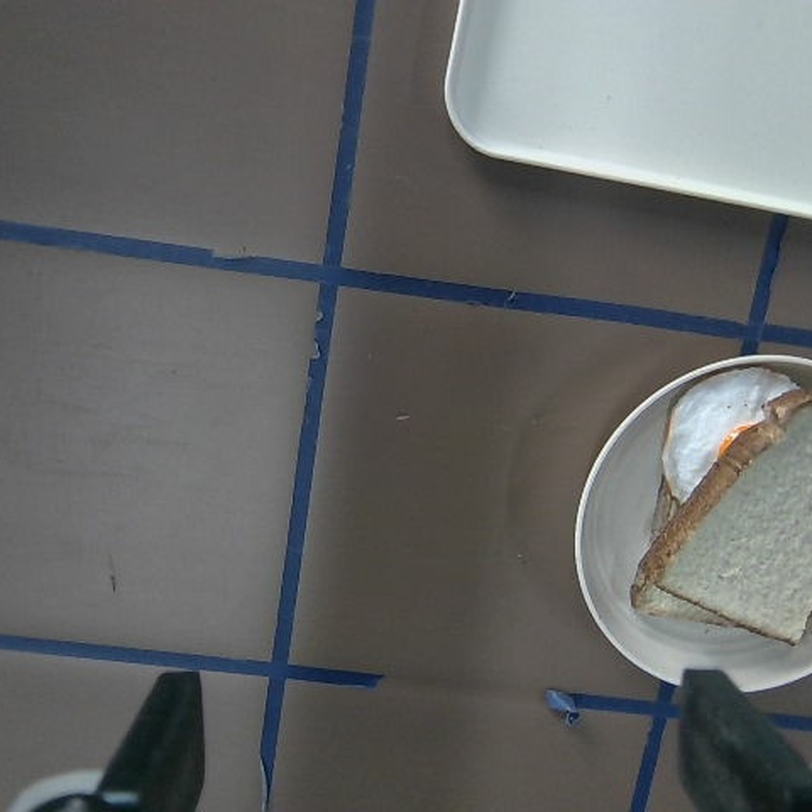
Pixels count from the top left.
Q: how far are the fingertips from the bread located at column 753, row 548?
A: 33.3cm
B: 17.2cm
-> A
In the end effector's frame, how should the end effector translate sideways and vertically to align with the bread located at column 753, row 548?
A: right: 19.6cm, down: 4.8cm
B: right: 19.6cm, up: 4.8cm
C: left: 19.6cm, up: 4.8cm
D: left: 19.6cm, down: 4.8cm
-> A
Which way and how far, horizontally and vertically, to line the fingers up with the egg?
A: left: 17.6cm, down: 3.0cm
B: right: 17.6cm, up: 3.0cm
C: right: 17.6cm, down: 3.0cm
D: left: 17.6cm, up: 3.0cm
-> B
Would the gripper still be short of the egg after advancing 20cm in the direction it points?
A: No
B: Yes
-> B
